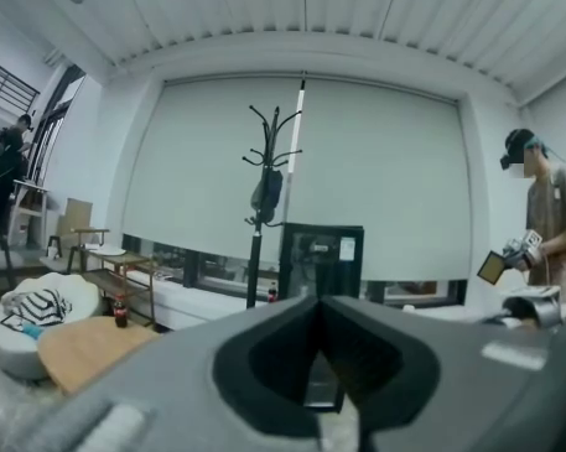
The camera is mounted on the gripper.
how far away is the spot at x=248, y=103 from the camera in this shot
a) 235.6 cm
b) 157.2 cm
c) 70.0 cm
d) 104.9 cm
b)
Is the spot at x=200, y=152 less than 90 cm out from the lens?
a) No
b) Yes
a)
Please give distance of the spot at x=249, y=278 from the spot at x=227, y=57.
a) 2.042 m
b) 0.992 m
a)
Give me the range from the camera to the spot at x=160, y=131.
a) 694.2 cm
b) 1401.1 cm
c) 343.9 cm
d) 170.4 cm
d)
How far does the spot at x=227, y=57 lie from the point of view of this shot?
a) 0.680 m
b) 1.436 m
b)
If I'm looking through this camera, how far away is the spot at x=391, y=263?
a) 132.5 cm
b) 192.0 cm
a)
